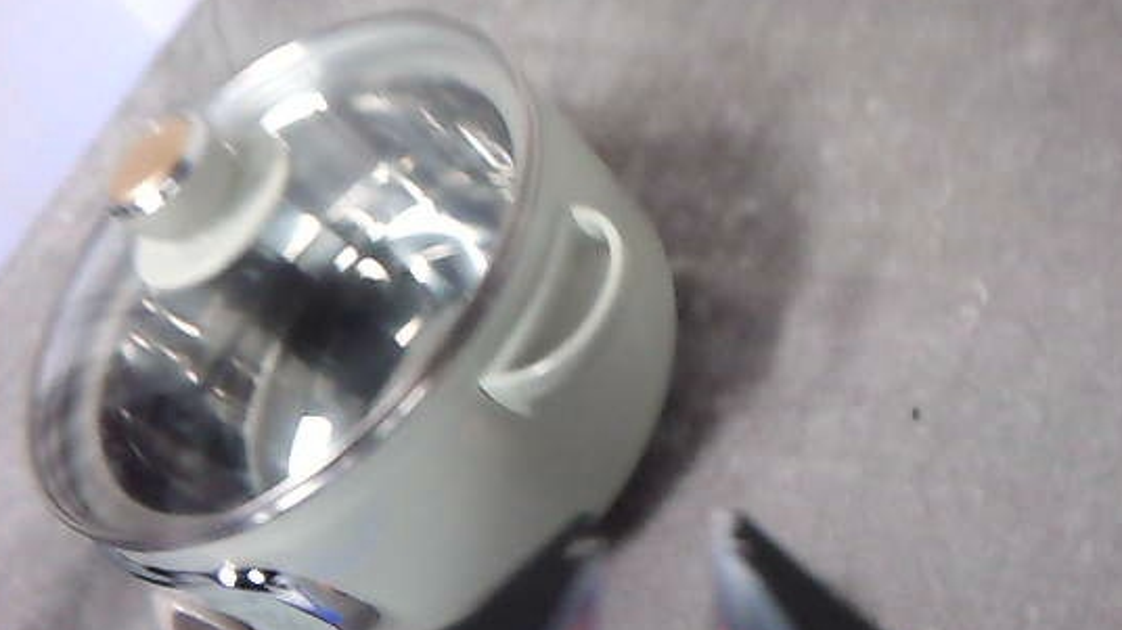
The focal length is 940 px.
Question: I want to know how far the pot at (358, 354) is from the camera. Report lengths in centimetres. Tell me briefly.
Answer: The camera is separated from the pot at (358, 354) by 47 cm.

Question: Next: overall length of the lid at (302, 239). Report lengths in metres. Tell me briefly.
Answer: The actual length of the lid at (302, 239) is close to 0.23 m.

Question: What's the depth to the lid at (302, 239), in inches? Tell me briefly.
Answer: In camera coordinates, the lid at (302, 239) has a depth of 17 in.

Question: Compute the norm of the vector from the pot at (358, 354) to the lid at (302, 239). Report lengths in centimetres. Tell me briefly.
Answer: Straight-line distance, the pot at (358, 354) to the lid at (302, 239): 7 cm.

